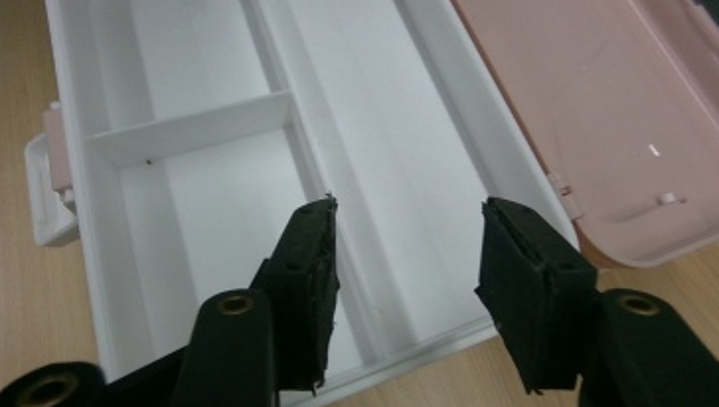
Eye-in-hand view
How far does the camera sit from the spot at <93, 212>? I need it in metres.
It's about 0.141 metres away.
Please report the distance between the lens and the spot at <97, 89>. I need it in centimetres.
Roughly 17.7 centimetres.
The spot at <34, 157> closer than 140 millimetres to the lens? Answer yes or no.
No
